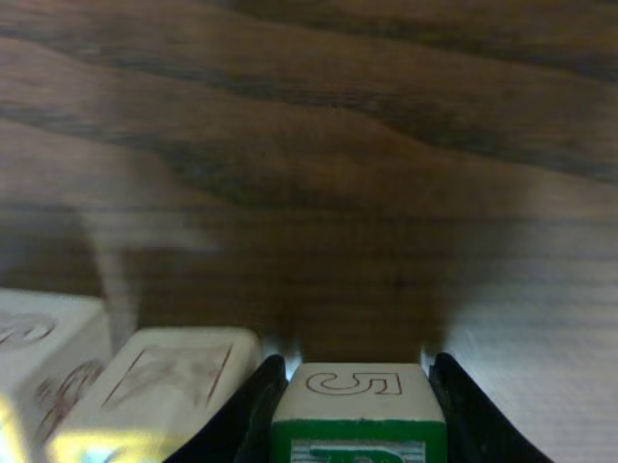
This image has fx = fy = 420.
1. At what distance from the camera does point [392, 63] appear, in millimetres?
74 mm
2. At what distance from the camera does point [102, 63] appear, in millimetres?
80 mm
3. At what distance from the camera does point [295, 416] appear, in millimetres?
74 mm
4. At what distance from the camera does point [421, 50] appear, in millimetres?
73 mm
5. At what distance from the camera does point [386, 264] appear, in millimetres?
90 mm
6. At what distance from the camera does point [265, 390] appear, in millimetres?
78 mm
